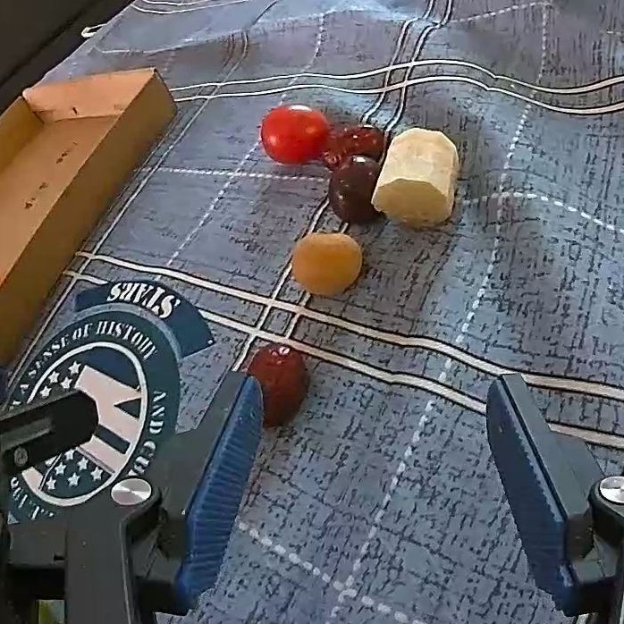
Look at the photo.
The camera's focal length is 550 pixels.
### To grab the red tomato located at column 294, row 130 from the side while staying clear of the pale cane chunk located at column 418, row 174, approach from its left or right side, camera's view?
left

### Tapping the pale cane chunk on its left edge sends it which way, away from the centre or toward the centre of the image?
away from the centre

